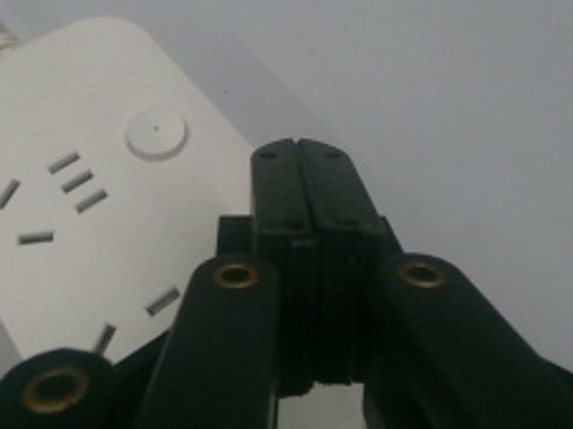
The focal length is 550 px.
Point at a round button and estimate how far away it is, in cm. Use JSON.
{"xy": [157, 129], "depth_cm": 13.5}
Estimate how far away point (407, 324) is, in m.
0.061
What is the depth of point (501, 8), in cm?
21.1
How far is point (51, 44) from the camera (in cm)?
15.0
